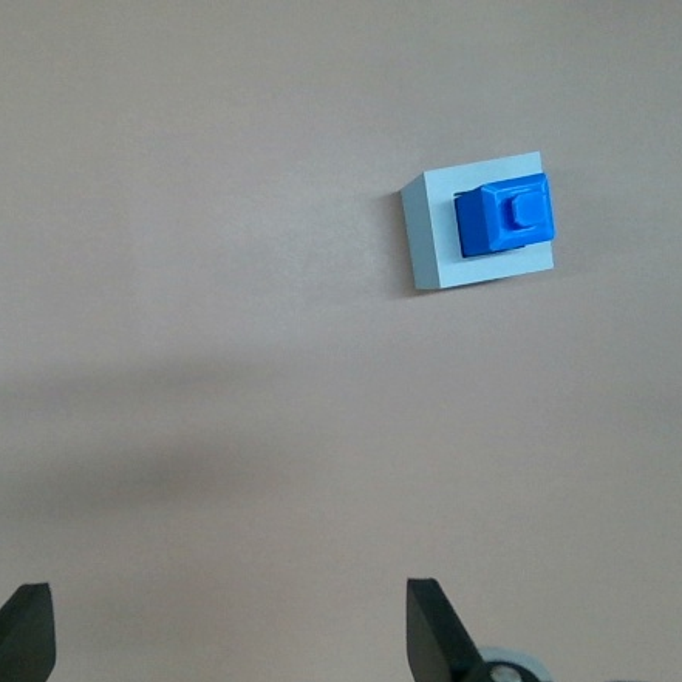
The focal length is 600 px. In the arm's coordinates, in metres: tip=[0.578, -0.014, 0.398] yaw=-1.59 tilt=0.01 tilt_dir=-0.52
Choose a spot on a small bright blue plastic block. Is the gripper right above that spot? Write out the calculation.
Small bright blue plastic block: pixel (504, 215)
Where the gripper would land: (263, 378)
Offset right in the image ≈ 0.178 m
Offset up in the image ≈ 0.128 m
Image right, in the arm's axes = (cos(yaw), sin(yaw)) = (cos(-1.59), sin(-1.59)) = (-0.019, -1.000)
Image up, in the arm's axes = (-sin(yaw), cos(yaw)) = (1.000, -0.019)
Move = offset right × image right + offset up × image up = 0.178 × (-0.019, -1.000) + 0.128 × (1.000, -0.019) = (0.125, -0.180) m
Goal = tip + move = (0.578, -0.014) + (0.125, -0.180) = (0.703, -0.194) m
Distance to move = √(0.125² + (-0.180)²) = 0.219 m
Lined up (within 0.02 m)? 0.219 ≥ 0.02, so no
